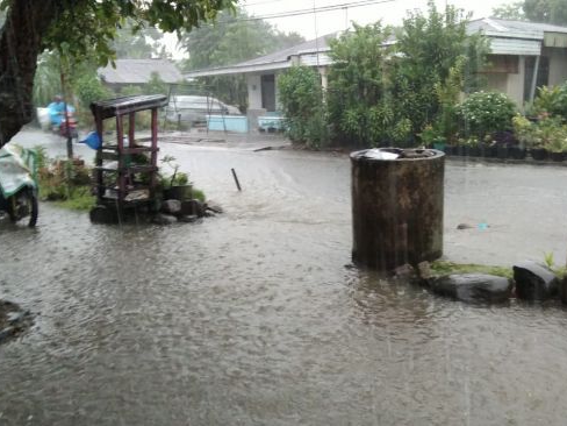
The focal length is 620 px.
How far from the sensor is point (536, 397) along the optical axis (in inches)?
155

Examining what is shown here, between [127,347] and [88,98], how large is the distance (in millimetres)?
27276

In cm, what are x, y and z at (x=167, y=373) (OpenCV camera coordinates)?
(-83, 115, 450)

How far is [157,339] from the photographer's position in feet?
16.9

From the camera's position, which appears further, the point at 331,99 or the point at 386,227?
the point at 331,99

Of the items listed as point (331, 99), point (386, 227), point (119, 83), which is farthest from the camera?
point (119, 83)

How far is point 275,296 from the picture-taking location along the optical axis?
617cm

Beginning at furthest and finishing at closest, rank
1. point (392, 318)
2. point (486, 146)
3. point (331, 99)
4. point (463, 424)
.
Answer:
point (331, 99) → point (486, 146) → point (392, 318) → point (463, 424)

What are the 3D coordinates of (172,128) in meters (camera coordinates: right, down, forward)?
(-5.45, -4.14, 30.58)

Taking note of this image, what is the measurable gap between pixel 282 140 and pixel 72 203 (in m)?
12.9

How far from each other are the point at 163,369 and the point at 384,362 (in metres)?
1.62

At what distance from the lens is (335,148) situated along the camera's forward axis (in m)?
20.2

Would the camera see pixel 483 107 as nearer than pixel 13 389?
No

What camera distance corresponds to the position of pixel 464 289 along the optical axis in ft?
19.0

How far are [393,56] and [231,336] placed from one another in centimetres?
1532

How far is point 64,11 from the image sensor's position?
6399 mm

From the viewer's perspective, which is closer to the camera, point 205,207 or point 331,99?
point 205,207

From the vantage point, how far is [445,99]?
682 inches

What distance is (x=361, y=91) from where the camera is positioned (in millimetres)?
19237

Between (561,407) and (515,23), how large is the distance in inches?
849

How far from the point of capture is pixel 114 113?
30.0 feet

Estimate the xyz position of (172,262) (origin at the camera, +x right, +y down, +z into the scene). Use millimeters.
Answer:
(-1347, 600, 7568)

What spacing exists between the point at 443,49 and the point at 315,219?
10.4m
